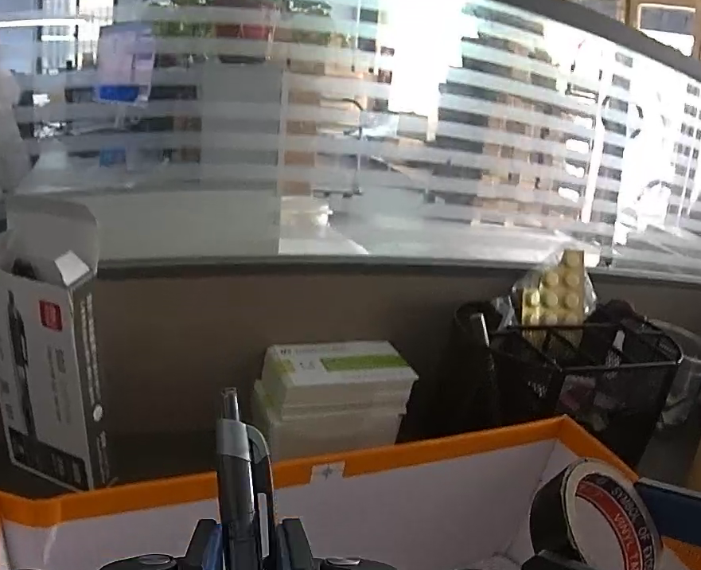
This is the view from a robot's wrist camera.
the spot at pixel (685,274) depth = 558mm
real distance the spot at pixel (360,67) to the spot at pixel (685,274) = 410mm
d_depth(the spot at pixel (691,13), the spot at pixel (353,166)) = 3244mm
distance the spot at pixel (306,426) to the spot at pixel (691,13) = 4773mm
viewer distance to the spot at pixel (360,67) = 369mm
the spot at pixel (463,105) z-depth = 405mm
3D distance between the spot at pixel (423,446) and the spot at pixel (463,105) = 251mm
